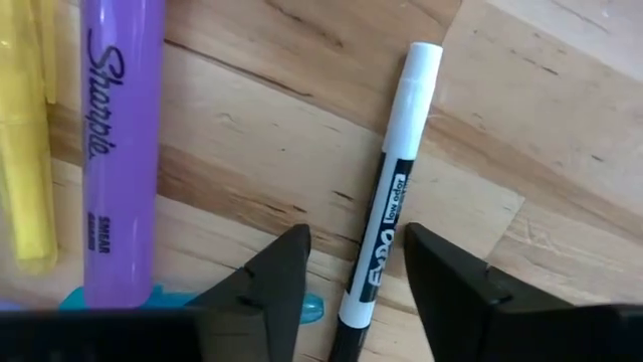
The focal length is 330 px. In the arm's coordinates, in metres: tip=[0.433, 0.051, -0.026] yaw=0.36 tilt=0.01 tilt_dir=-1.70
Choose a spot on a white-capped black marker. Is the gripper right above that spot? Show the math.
White-capped black marker: at (388, 201)
Going straight down, the gripper lands at: (358, 238)
Gap right in the image ≈ 0.005 m
Gap up in the image ≈ 0.022 m
Image right, in the arm's axes = (cos(yaw), sin(yaw)) = (cos(0.36), sin(0.36)) = (0.936, 0.352)
Image up, in the arm's axes = (-sin(yaw), cos(yaw)) = (-0.352, 0.936)
Move = gap right · image right + gap up · image up = 0.005 · (0.936, 0.352) + 0.022 · (-0.352, 0.936) = (-0.003, 0.022) m
New position = tip + move = (0.433, 0.051) + (-0.003, 0.022) = (0.430, 0.073) m
Length of the move = √((-0.003)² + 0.022²) = 0.022 m
Lined up (within 0.02 m)? 0.022 ≥ 0.02, so no
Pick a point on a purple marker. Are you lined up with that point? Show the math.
Purple marker: at (119, 141)
Going straight down, the gripper lands at: (358, 238)
Gap right in the image ≈ -0.056 m
Gap up in the image ≈ 0.039 m
Image right, in the arm's axes = (cos(yaw), sin(yaw)) = (cos(0.36), sin(0.36)) = (0.936, 0.352)
Image up, in the arm's axes = (-sin(yaw), cos(yaw)) = (-0.352, 0.936)
Move = gap right · image right + gap up · image up = -0.056 · (0.936, 0.352) + 0.039 · (-0.352, 0.936) = (-0.066, 0.017) m
New position = tip + move = (0.433, 0.051) + (-0.066, 0.017) = (0.367, 0.068) m
Length of the move = √((-0.066)² + 0.017²) = 0.068 m
Lined up (within 0.02 m)? 0.068 ≥ 0.02, so no
